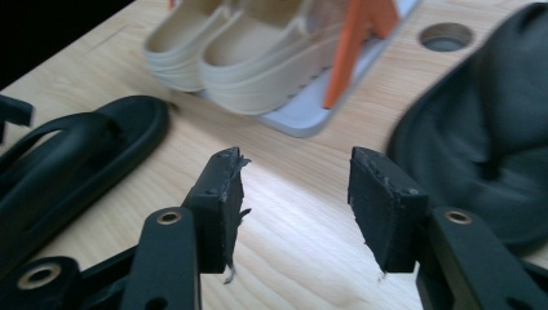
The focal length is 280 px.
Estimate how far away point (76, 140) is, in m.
0.234
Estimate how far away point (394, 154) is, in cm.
19.4
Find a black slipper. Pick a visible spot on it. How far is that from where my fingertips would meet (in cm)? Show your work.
Where the fingertips would meet: pixel (295, 171), depth: about 11.2 cm
Black slipper: pixel (57, 175), depth: about 22.6 cm
Forward = object depth - fingertip depth = 22.6 - 11.2 = 11.4 cm
Right of the fingertips: about -18.4 cm
Down from the fingertips: about 1.0 cm
Distance = sqrt(forward^2 + right^2 + down^2) = sqrt(11.4^2 + (-18.4)^2 + 1.0^2) = 21.7 cm
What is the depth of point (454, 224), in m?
0.065
